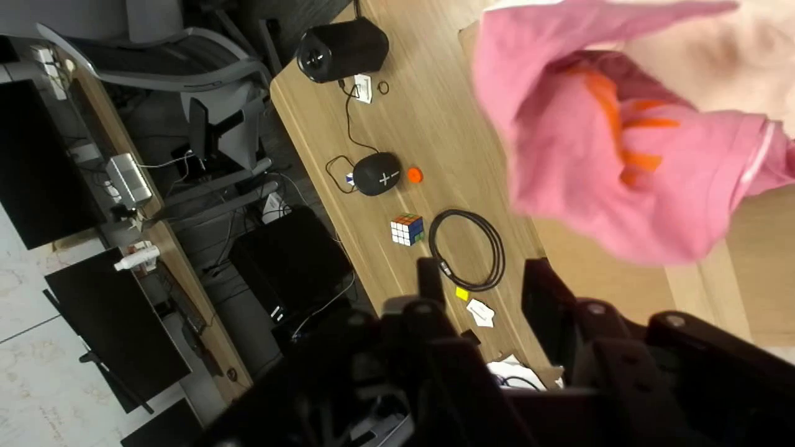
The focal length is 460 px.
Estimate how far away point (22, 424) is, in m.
2.378
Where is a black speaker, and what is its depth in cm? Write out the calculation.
Position in the image: (343, 48)
Edge pixels: (296, 59), (388, 41)
Apparent size = √((388 − 296)² + (59 − 41)²) = 94 px
Real size ≈ 20.1 cm
Depth = focal length × real size / apparent size = 460 × 20.1 / 94 = 98.4 cm
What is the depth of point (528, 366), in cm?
111.6
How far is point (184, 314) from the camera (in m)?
2.768
